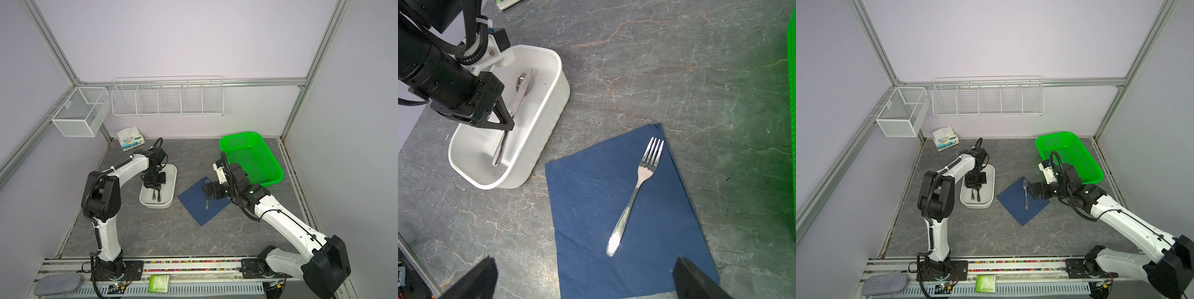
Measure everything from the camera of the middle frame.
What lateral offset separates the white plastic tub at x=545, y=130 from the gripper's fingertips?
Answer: Left: 6.3 cm.
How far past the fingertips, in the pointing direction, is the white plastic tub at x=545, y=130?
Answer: Approx. 25.2 cm.
